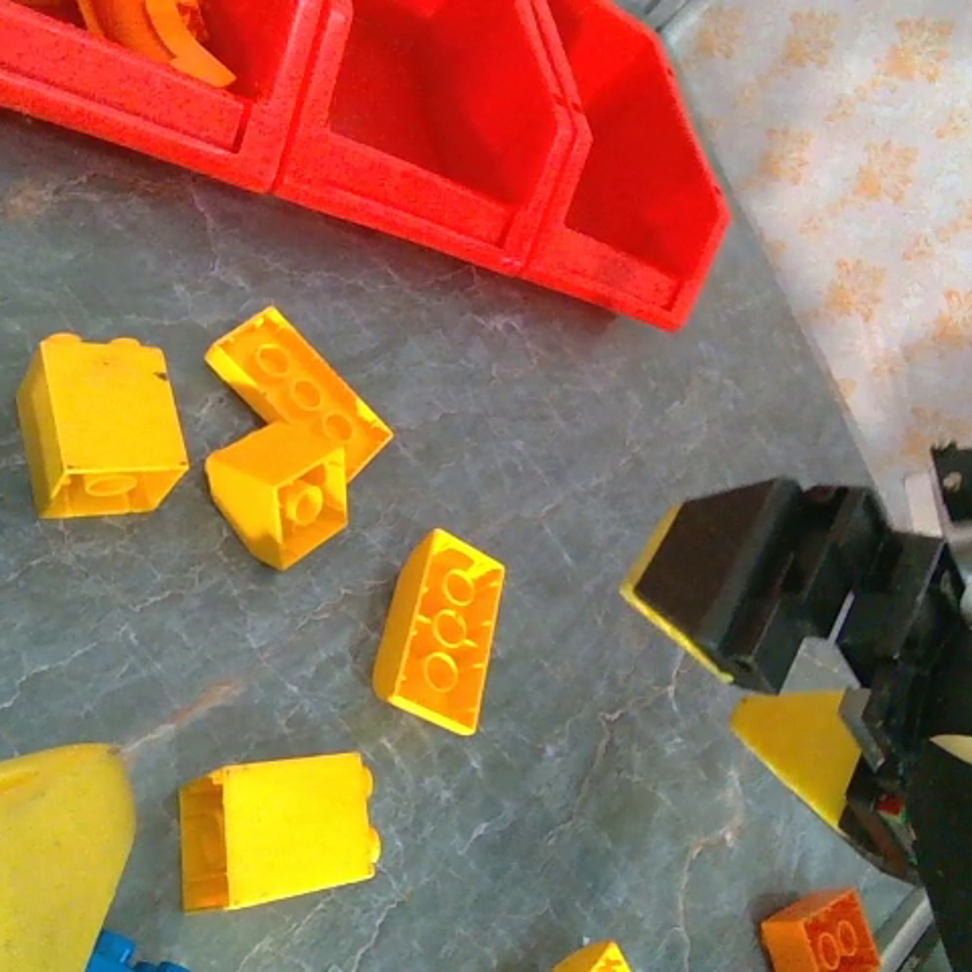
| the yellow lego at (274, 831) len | 0.048 m. |
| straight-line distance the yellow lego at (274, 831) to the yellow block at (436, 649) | 0.082 m. |
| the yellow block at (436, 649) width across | 0.036 m. |
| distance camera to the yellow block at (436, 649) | 0.261 m. |
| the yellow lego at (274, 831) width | 0.032 m. |
